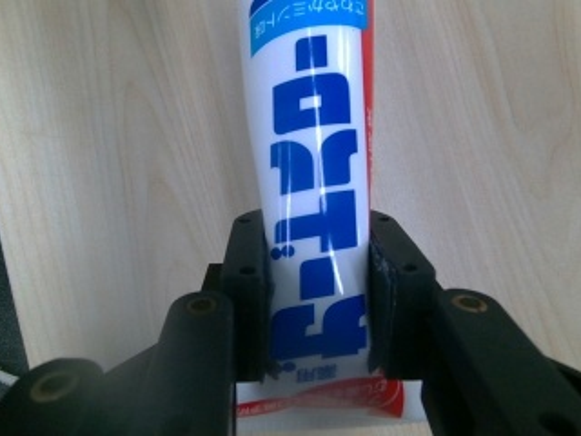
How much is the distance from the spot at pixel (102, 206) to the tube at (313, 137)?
5.0 inches

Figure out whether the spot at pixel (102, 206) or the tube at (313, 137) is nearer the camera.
the tube at (313, 137)

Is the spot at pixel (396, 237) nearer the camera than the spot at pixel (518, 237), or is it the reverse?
the spot at pixel (396, 237)

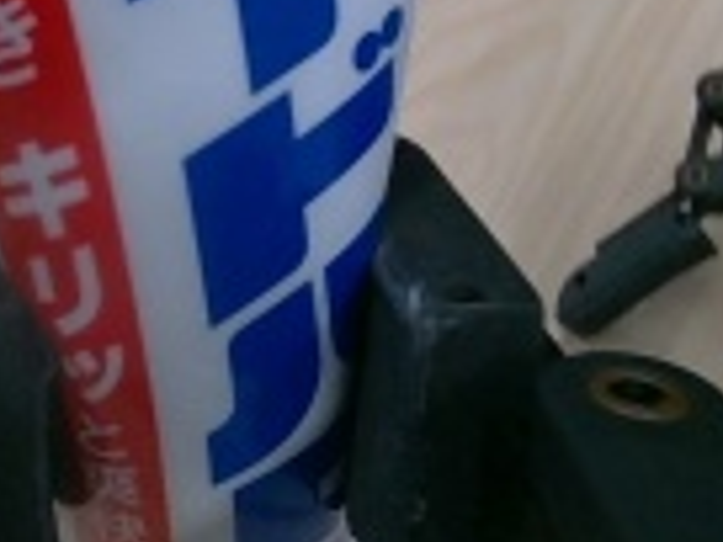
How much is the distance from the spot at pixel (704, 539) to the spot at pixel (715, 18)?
14.8 inches

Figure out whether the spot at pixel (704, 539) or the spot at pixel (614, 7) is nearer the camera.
the spot at pixel (704, 539)

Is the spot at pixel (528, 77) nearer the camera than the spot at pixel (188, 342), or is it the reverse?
the spot at pixel (188, 342)

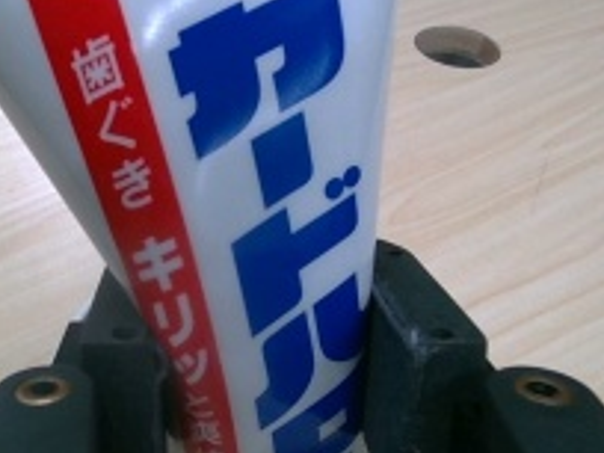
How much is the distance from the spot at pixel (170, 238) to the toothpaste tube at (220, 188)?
0.3 inches

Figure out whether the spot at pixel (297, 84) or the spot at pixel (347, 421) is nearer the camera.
the spot at pixel (297, 84)

